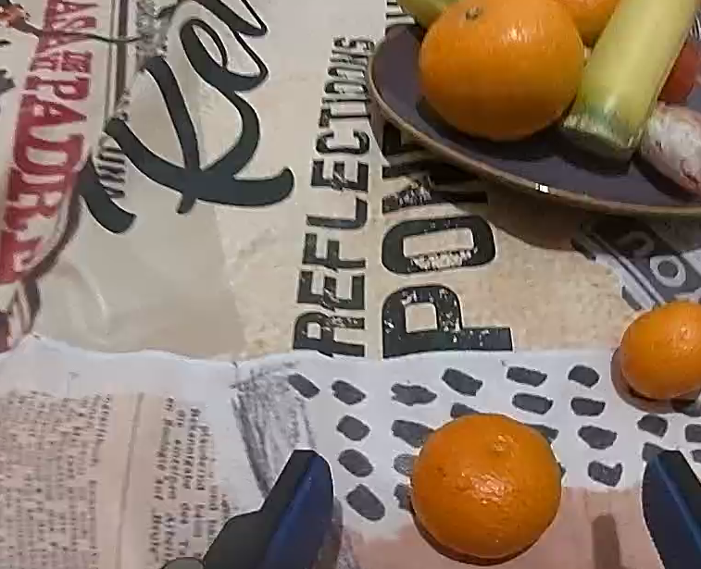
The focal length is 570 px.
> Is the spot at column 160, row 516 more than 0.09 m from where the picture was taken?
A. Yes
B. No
A
